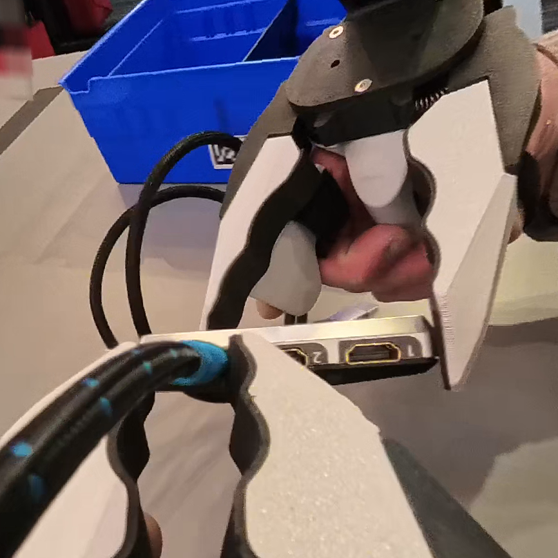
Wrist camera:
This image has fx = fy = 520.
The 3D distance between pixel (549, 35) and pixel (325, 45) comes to 114 millimeters.
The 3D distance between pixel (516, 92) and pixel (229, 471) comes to 203 millimeters.
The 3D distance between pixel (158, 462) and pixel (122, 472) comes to 219 millimeters.
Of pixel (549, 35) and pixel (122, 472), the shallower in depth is pixel (122, 472).
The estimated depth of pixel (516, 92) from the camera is 192 millimeters.
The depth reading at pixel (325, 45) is 249 millimeters.
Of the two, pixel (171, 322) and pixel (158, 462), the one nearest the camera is pixel (158, 462).
